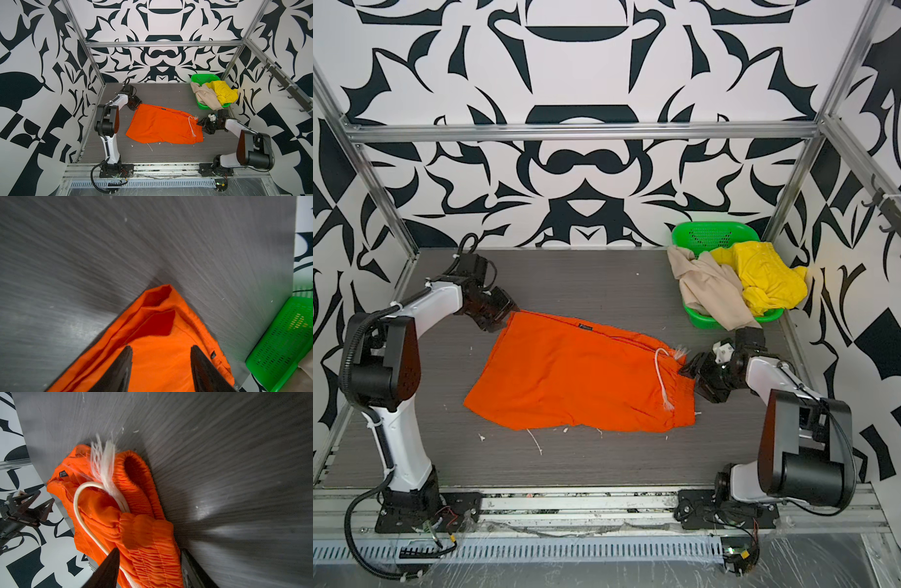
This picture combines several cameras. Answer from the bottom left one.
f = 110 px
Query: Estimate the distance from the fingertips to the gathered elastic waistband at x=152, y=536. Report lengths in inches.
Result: Approx. 0.7 inches
